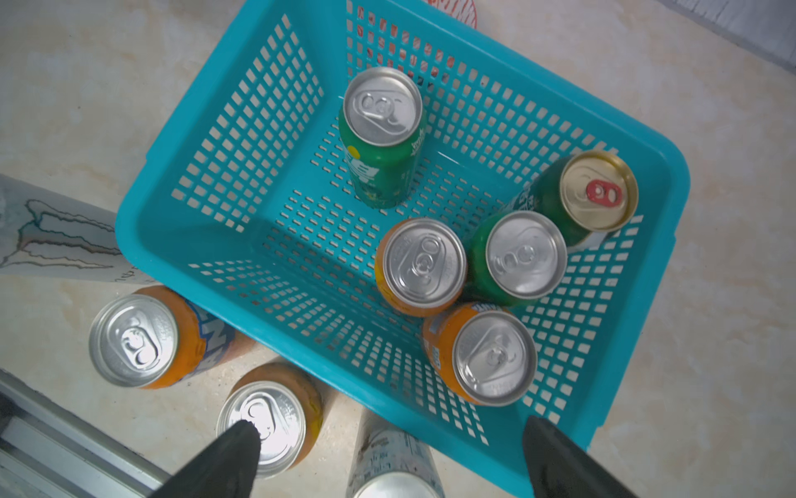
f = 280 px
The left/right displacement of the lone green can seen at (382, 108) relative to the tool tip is 1 centimetre to the left.
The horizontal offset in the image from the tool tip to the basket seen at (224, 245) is 15 centimetres to the left.
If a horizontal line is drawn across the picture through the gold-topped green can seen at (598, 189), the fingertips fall below it.
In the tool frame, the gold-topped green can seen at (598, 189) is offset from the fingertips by 14 centimetres to the right, 5 centimetres up and 13 centimetres forward.
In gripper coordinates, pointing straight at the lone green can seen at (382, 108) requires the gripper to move up.
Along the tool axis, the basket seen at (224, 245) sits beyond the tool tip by 16 centimetres.
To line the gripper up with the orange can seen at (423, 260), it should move 2 centimetres to the right and 1 centimetre up.
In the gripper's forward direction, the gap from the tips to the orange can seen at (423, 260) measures 10 centimetres.
